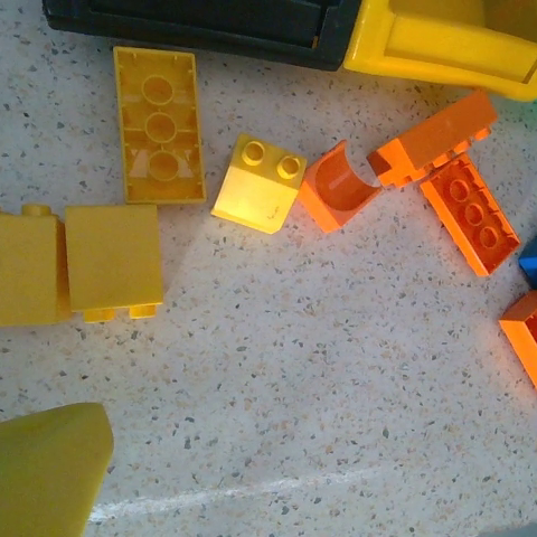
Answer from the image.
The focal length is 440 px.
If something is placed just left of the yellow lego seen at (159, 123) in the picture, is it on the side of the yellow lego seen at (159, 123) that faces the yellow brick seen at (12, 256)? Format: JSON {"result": "yes"}
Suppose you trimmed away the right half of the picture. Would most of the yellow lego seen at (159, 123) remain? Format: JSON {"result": "yes"}
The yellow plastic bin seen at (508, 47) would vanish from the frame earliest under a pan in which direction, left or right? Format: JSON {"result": "left"}
